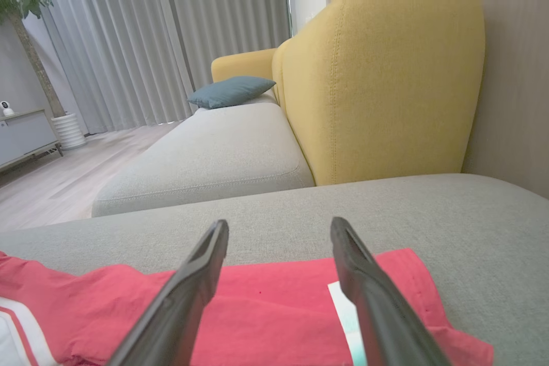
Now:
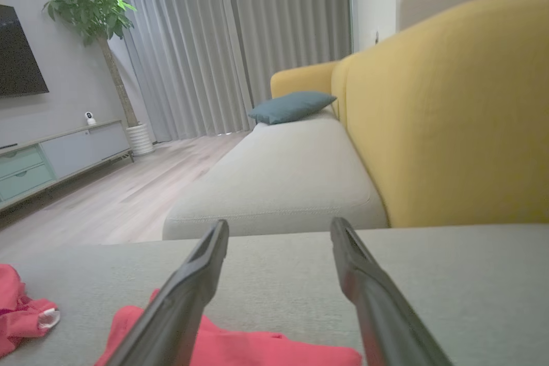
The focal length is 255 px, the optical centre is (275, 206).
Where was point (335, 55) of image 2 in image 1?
[276, 43]
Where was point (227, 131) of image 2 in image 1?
[169, 120]
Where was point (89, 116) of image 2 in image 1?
[4, 106]
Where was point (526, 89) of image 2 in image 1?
[413, 57]
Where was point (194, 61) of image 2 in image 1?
[127, 44]
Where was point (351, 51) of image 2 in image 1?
[288, 39]
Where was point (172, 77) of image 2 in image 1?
[103, 61]
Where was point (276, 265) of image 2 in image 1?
[199, 221]
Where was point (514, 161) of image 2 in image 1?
[410, 122]
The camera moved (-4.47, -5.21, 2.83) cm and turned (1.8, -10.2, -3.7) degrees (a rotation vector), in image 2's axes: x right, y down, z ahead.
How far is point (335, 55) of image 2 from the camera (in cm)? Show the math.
Match in image 1: (276, 43)
Lens distortion: small
Without the rotation = (276, 43) rotated by (-1.8, 10.2, 3.7) degrees = (332, 53)
Shift in x = 332 - 335 = -3 px, too small to triangulate
Estimated depth ≈ 320.1 cm
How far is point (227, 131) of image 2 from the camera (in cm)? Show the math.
Match in image 1: (169, 120)
Lens distortion: small
Without the rotation = (169, 120) rotated by (-1.8, 10.2, 3.7) degrees = (225, 128)
Shift in y = 128 - 131 = -3 px, too small to triangulate
Estimated depth ≈ 379.2 cm
